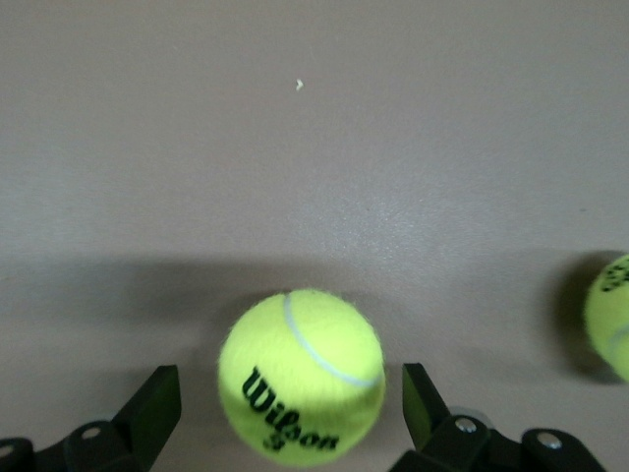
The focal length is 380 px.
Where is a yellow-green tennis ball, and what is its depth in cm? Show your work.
Position in the image: (302, 366)
Edge pixels: (218, 385), (383, 371)
Size in pixels = sqrt((383 - 218)**2 + (385 - 371)**2) = 166 px
Real size ~ 6.1 cm
Depth = focal length * real size / size in pixels = 380 * 6.1 / 166 = 14.0 cm
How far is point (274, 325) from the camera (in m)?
0.14
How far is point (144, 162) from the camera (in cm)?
19.0
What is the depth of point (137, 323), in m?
0.18
